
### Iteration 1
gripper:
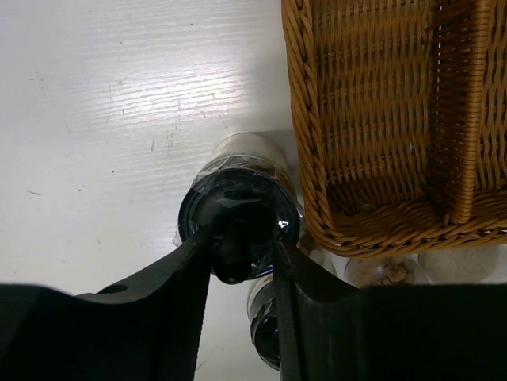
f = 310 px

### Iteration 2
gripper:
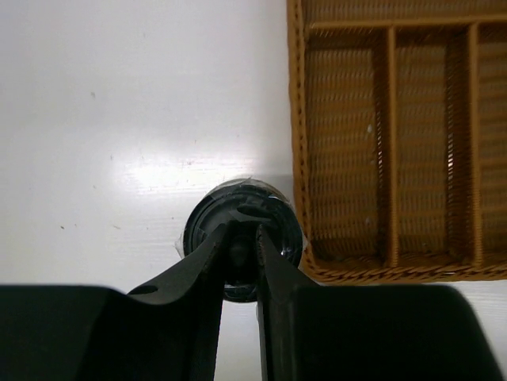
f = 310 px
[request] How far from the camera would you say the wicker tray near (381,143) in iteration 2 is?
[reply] About 363 mm from the camera.
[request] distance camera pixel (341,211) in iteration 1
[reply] Close to 253 mm.
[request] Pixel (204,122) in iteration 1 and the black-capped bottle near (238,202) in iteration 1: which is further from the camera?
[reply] Farther: pixel (204,122) in iteration 1
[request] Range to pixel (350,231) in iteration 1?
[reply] Maybe 217 mm.
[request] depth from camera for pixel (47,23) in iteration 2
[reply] It's about 388 mm away.
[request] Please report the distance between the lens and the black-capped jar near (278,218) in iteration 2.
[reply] Somewhere near 152 mm.
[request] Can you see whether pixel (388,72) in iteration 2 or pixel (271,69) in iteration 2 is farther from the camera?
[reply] Probably pixel (271,69) in iteration 2.
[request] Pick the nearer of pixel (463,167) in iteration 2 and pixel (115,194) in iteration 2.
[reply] Pixel (463,167) in iteration 2, it seems.
